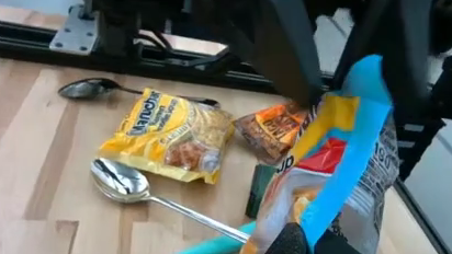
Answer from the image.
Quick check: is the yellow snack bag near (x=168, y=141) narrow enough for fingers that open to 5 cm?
no

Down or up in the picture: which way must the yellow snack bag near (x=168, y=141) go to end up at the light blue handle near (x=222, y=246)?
down

